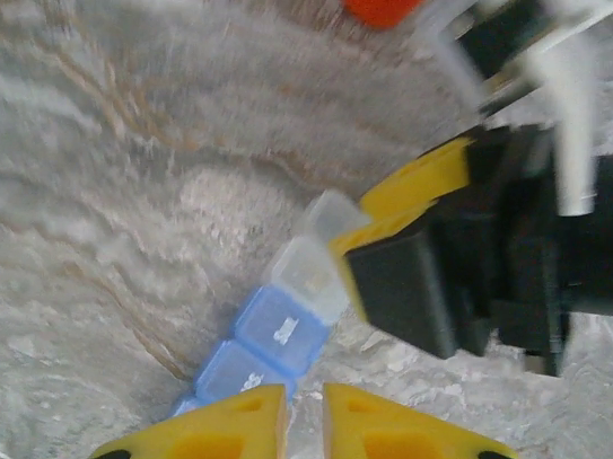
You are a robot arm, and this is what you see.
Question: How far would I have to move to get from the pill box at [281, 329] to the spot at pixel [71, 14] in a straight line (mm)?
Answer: 173 millimetres.

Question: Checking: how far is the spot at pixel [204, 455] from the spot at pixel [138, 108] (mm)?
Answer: 177 millimetres.

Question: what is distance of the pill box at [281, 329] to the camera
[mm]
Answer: 197 millimetres.

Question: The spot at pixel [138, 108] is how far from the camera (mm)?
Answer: 207 millimetres.

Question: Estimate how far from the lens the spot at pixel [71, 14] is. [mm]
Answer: 201 millimetres.

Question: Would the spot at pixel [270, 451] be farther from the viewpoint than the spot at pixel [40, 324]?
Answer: No.

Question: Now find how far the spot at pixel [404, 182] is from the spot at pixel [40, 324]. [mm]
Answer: 173 millimetres.

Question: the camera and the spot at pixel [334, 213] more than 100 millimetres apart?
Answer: Yes.

